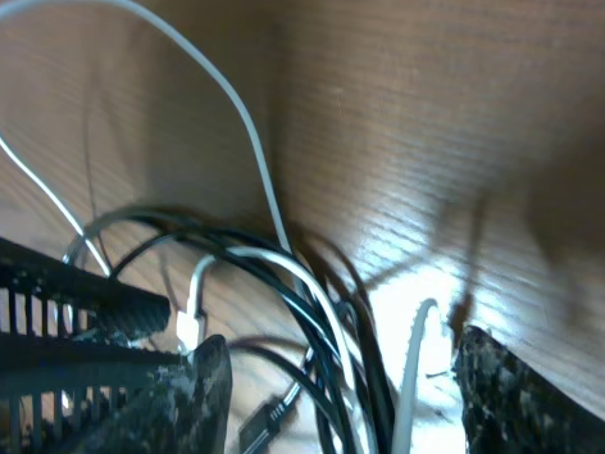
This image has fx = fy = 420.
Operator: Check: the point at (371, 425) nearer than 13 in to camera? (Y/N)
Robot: Y
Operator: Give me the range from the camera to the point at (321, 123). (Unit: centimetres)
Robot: approximately 15.5 cm
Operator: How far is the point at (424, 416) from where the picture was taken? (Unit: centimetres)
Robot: approximately 14.3 cm
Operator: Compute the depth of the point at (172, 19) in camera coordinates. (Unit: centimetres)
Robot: approximately 19.5 cm
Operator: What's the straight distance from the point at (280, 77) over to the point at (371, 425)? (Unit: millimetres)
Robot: approximately 137 mm
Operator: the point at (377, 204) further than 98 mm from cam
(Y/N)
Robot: Y
